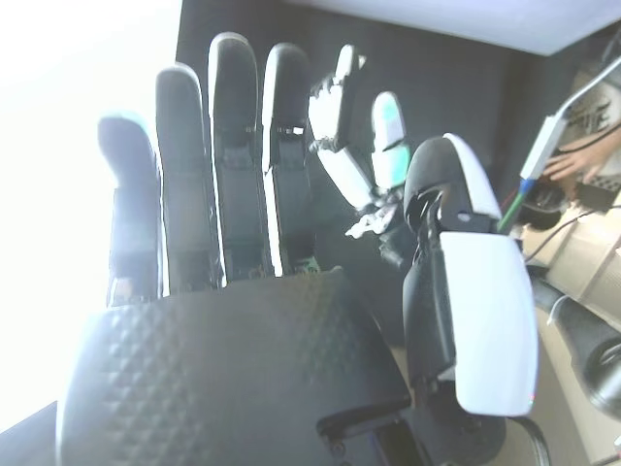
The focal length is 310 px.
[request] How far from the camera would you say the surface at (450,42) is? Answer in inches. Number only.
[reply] 31.7
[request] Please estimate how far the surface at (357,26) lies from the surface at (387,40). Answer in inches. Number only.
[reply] 3.4
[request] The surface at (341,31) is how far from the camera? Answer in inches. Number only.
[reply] 30.4
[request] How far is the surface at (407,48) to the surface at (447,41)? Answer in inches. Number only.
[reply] 4.6
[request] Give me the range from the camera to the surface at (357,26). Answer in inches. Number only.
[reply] 30.4
